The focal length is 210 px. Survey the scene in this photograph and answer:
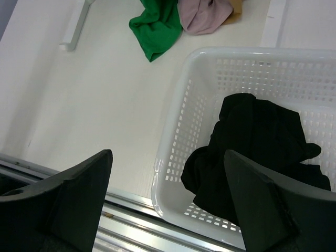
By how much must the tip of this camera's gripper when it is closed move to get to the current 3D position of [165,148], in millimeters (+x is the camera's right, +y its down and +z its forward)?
(-5, 9, 147)

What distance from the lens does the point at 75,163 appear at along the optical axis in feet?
1.53

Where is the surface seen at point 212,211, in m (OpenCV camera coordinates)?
(0.059, 0.114, 0.281)

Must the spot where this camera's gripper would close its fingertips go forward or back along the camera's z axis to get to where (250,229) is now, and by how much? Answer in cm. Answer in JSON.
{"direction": "back", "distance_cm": 4.5}

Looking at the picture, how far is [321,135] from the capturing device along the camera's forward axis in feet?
1.09

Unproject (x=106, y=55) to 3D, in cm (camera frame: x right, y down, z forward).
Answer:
(-16.2, -18.3, 51.6)

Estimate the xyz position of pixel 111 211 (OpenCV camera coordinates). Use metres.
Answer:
(-0.118, 0.167, 0.412)

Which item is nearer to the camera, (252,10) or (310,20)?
(310,20)

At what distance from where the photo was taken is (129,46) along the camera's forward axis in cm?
50.0

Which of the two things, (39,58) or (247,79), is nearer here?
(247,79)

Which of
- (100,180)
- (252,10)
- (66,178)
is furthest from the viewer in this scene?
(252,10)

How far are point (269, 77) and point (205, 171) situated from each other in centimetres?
17.7

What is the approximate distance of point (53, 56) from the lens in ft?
1.88

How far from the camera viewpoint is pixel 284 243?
2.94 inches

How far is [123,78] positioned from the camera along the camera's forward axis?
483 mm

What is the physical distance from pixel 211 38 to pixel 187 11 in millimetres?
75

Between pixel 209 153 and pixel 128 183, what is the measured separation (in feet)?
0.63

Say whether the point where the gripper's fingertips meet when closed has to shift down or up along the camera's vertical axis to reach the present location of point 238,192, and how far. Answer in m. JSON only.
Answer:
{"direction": "down", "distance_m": 0.018}

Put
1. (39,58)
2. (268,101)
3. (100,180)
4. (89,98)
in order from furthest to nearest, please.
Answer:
1. (39,58)
2. (89,98)
3. (268,101)
4. (100,180)

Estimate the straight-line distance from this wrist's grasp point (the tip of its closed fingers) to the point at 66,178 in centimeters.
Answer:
7.3

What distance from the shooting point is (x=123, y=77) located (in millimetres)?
483

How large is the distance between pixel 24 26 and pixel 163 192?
0.71 m

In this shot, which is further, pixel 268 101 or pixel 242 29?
pixel 242 29

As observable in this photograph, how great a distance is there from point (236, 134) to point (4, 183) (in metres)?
0.54

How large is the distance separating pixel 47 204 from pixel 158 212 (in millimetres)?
224

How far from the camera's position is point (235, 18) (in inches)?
16.64

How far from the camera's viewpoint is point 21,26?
65.1 cm
